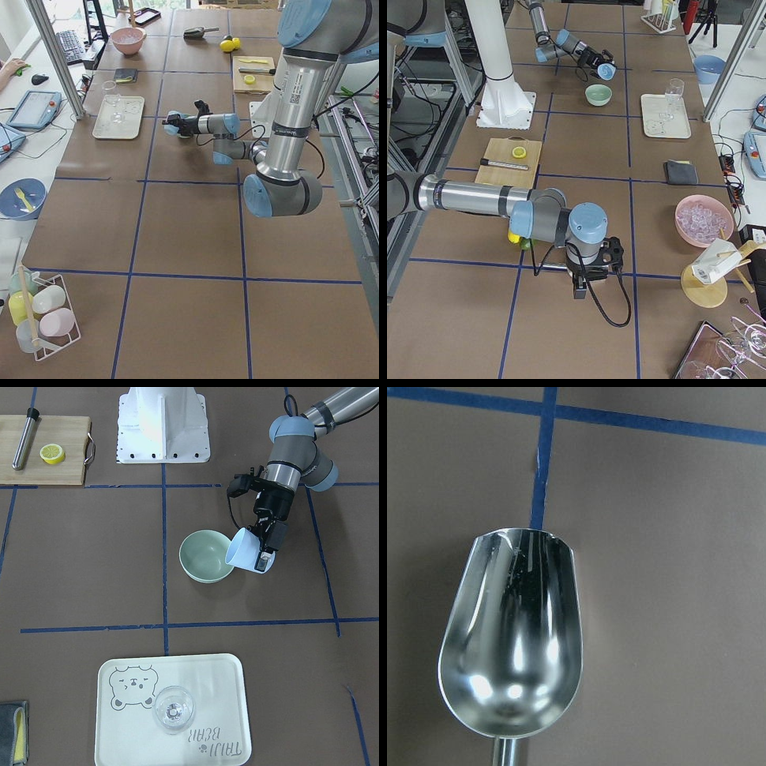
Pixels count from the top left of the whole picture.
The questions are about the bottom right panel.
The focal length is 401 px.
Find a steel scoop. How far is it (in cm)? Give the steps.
Position in the image: (511, 639)
Opposite edges: (442, 647), (578, 683)
Size in pixels = √((578 - 442)² + (683 - 647)²) = 141 px
Real size ≈ 9.8 cm
Depth = focal length × real size / size in pixels = 401 × 9.8 / 141 = 27.9 cm
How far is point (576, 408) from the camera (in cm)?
30.4
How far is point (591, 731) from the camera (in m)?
0.328
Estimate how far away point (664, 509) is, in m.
0.314
